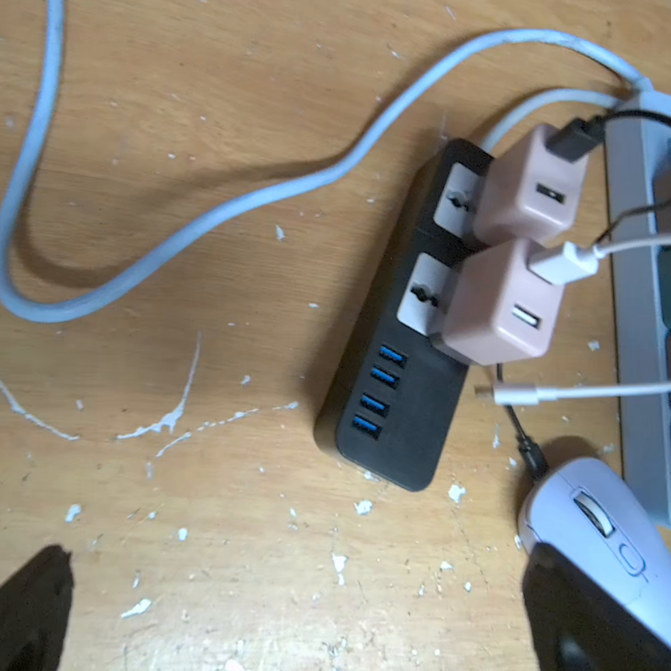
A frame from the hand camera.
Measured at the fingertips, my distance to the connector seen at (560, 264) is 5 inches.
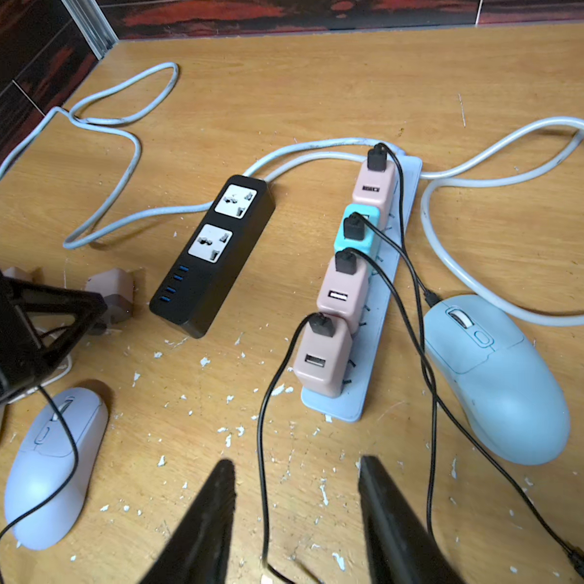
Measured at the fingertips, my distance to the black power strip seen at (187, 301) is 9 inches.
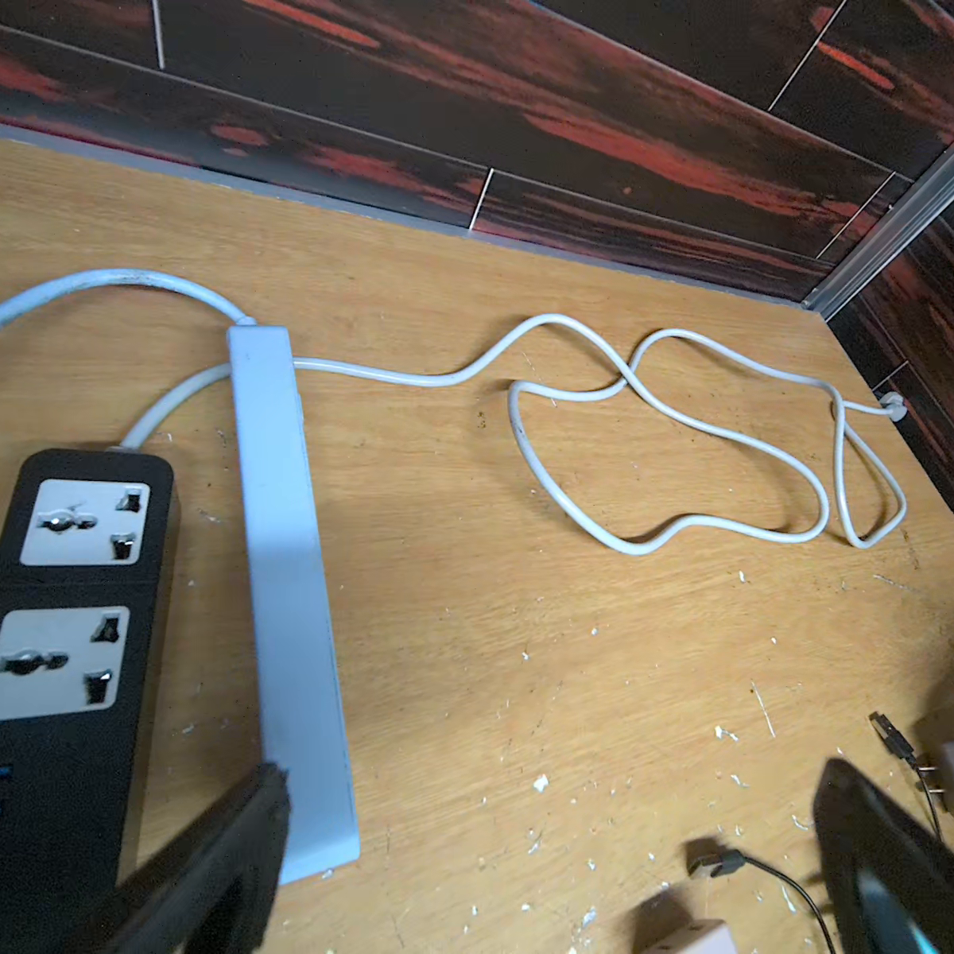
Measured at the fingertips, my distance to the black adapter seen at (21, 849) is 7 inches.
